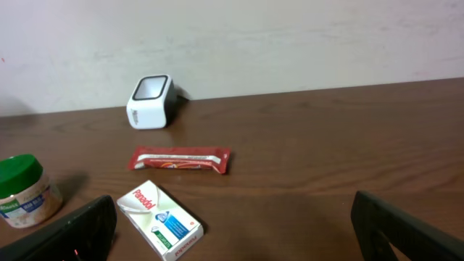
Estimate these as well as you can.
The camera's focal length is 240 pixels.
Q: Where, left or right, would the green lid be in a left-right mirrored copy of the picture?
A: right
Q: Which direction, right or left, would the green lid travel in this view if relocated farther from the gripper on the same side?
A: left
